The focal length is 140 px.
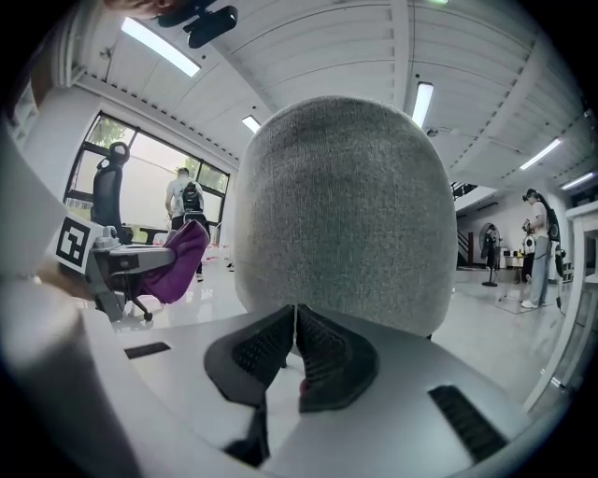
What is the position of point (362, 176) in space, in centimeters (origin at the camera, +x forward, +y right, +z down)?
(10.9, 5.3, -5.1)

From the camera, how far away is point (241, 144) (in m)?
2.839

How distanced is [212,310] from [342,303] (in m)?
1.717

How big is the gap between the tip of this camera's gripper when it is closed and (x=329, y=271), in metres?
0.045

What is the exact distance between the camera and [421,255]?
4.13 inches

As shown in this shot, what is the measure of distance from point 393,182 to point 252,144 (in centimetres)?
17.2

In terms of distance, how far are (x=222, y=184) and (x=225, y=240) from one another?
1.627 metres

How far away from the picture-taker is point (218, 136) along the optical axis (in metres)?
2.511

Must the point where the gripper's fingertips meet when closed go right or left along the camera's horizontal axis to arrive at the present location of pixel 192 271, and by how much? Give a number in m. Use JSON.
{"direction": "left", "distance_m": 0.182}

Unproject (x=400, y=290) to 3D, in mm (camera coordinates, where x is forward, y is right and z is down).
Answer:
(110, 93, 50)

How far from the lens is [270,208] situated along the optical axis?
0.485 ft

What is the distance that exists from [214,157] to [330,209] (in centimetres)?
406.2

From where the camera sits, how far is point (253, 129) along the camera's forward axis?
196.1 centimetres

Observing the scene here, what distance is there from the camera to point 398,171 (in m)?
0.101

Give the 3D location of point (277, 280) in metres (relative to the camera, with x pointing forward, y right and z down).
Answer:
(0.152, -0.025, 0.049)

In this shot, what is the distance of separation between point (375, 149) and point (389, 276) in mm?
114

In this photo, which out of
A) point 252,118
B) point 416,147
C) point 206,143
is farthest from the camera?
point 206,143

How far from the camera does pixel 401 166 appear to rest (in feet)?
0.328

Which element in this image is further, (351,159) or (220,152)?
(220,152)

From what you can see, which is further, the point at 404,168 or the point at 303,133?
the point at 303,133

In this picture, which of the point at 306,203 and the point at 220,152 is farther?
the point at 220,152

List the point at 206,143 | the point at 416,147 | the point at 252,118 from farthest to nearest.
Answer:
the point at 206,143
the point at 252,118
the point at 416,147

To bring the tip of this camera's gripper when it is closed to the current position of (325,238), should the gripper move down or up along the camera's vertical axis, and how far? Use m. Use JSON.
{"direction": "up", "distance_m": 0.051}

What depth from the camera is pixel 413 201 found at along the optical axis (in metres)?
0.102

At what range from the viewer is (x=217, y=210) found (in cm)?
354.0

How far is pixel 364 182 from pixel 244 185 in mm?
150

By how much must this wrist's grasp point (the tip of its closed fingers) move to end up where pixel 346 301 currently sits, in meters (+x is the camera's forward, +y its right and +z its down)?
(0.018, 0.051, 0.009)
